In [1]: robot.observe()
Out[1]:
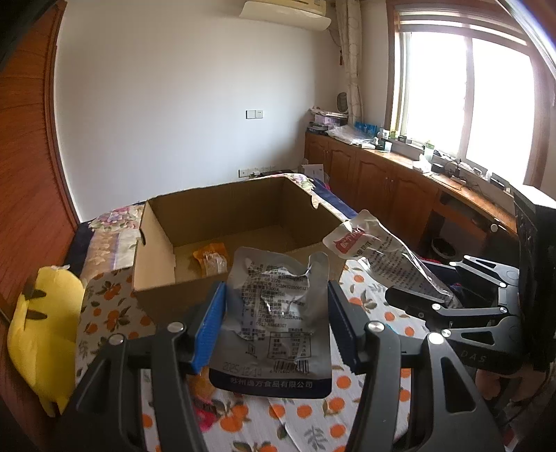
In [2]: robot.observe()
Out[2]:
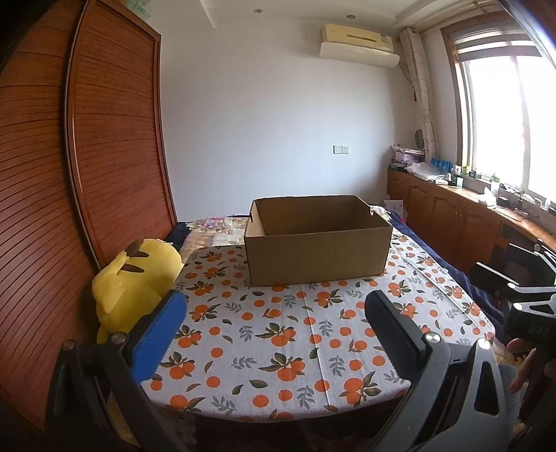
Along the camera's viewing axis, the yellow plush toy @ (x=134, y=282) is 54.3 centimetres out.
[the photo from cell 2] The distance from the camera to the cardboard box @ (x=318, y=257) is 41.7 centimetres.
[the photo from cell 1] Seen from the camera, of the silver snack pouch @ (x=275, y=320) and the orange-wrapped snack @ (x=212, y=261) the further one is the orange-wrapped snack.
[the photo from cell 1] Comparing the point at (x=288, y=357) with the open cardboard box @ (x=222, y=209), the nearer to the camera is the point at (x=288, y=357).
